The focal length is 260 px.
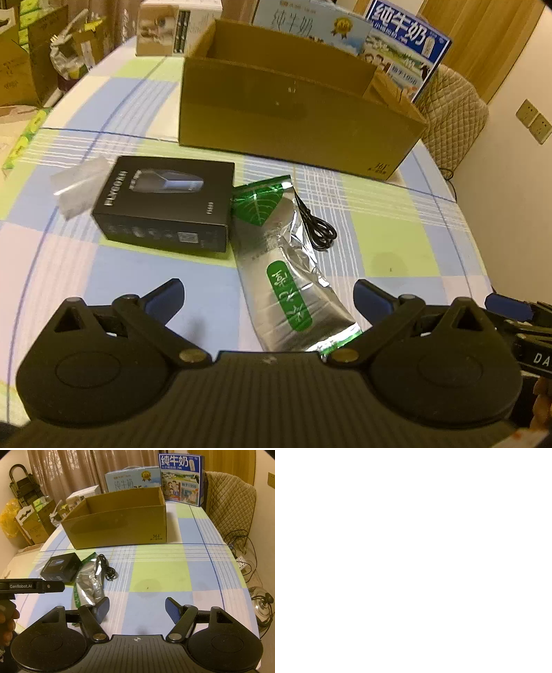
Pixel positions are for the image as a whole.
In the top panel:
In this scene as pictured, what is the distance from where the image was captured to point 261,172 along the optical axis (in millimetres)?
339

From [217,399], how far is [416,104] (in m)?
0.896

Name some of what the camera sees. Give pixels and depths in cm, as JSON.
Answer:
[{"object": "crinkled silver-green foil pouch", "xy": [293, 275], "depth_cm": 21.5}]

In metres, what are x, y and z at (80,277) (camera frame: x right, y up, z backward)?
(-0.184, -0.052, -0.192)

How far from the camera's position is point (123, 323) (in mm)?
73

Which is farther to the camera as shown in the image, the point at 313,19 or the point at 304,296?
the point at 313,19

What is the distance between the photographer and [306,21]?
446 millimetres

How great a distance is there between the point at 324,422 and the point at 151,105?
17.42 inches

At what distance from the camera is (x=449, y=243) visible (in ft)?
1.254

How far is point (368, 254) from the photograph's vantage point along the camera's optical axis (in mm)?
314

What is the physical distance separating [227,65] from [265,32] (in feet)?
0.716

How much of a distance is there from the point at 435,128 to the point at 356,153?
644mm

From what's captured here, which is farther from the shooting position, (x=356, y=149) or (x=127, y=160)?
(x=356, y=149)

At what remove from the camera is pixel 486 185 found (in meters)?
0.768

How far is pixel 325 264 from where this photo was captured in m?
0.287

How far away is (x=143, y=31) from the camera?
388 millimetres

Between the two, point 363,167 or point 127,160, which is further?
point 363,167

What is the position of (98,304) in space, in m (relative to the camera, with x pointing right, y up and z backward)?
(-0.160, -0.073, -0.186)
